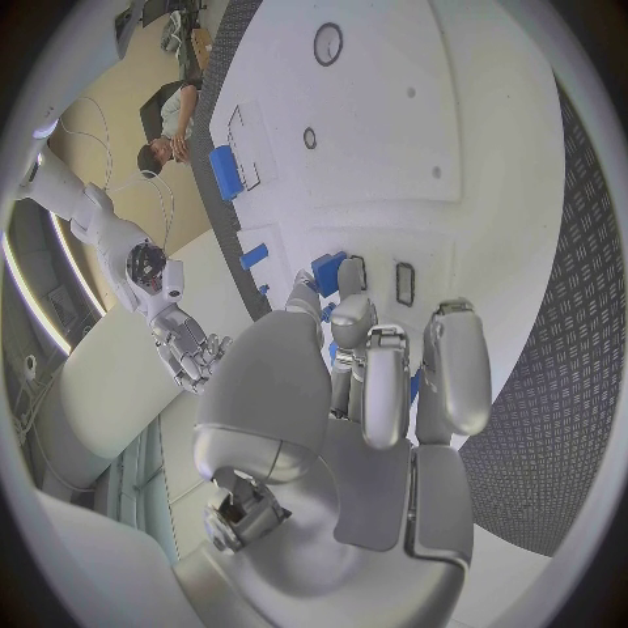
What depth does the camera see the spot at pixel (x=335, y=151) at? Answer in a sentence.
Looking through the camera, the spot at pixel (x=335, y=151) is about 8.7 centimetres away.

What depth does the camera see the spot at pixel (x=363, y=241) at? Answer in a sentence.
Looking through the camera, the spot at pixel (x=363, y=241) is about 11.0 centimetres away.

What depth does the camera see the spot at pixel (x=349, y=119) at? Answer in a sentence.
Looking through the camera, the spot at pixel (x=349, y=119) is about 7.0 centimetres away.

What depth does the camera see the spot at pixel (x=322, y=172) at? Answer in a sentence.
Looking through the camera, the spot at pixel (x=322, y=172) is about 10.2 centimetres away.

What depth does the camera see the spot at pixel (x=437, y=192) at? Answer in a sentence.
Looking through the camera, the spot at pixel (x=437, y=192) is about 6.0 centimetres away.

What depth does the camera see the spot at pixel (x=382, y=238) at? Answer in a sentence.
Looking through the camera, the spot at pixel (x=382, y=238) is about 9.8 centimetres away.

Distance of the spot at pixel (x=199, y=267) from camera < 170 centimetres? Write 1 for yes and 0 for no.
1

